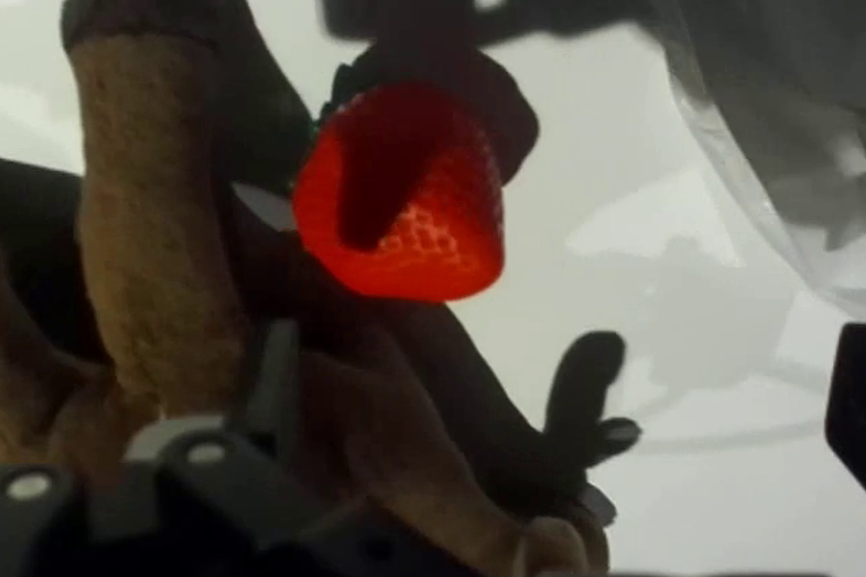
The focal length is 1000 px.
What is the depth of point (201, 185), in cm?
18.5
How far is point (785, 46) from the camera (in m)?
0.148
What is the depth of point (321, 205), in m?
0.196
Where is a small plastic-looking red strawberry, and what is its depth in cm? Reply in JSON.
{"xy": [420, 201], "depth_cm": 19.0}
